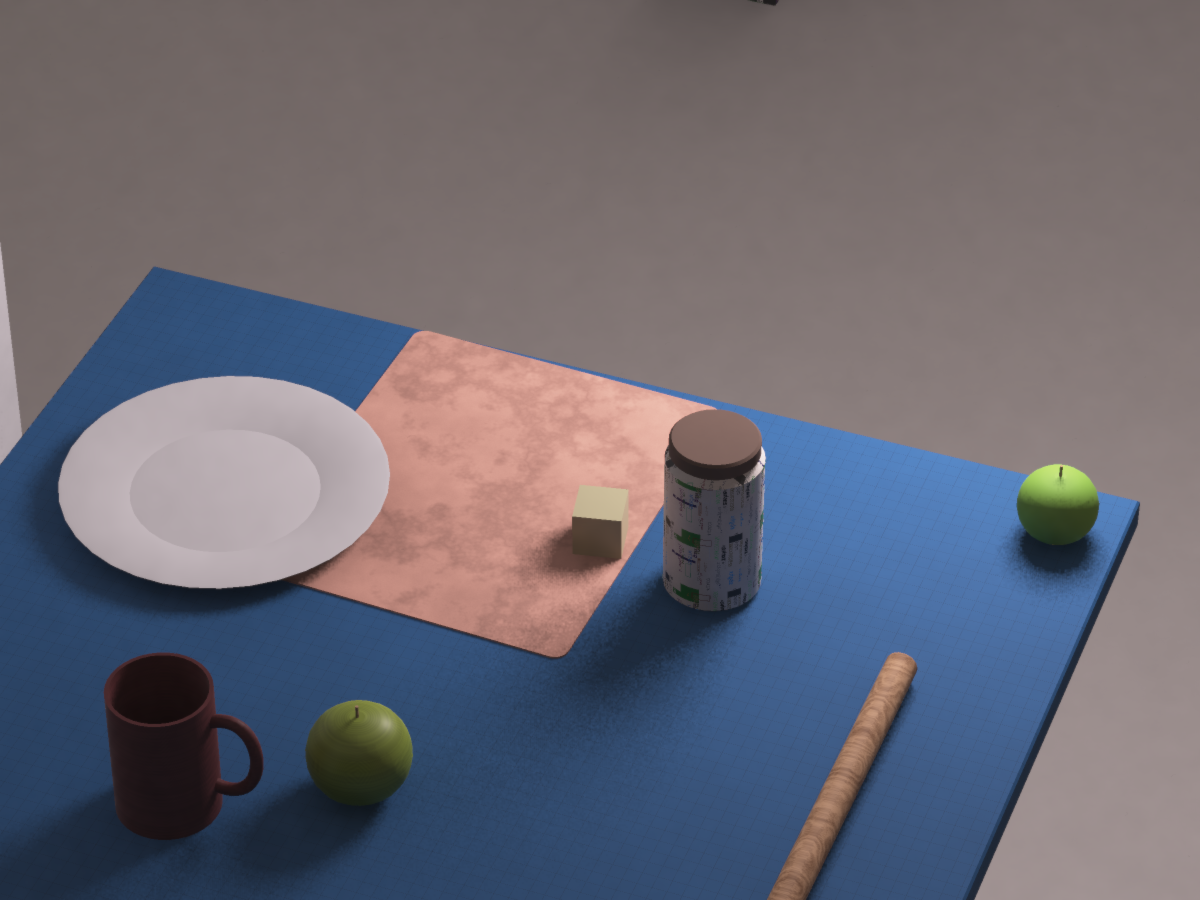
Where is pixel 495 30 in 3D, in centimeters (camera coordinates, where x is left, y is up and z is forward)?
(13.2, 53.0, 523.4)

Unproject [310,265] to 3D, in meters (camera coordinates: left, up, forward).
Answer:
(0.339, 0.216, 4.853)

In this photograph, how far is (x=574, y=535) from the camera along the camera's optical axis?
322.3 centimetres

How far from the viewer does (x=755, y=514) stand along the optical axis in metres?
3.137

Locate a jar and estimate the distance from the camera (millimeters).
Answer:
(713,510), 3114 millimeters

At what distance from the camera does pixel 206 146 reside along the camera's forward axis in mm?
5038

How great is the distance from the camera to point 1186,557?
14.604 feet

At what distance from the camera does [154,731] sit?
9.599 feet

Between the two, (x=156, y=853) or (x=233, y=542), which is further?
(x=233, y=542)

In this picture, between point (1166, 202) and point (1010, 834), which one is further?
point (1166, 202)

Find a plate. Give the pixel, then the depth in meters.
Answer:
(224,482), 3.296 meters

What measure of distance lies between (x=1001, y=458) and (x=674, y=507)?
4.920 feet

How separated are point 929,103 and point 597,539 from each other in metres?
1.995

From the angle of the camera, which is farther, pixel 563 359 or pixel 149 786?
pixel 563 359

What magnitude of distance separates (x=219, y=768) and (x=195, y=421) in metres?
0.435

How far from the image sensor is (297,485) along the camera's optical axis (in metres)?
3.293

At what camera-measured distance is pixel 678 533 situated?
3143mm

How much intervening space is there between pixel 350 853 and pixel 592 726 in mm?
219

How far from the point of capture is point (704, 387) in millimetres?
4677
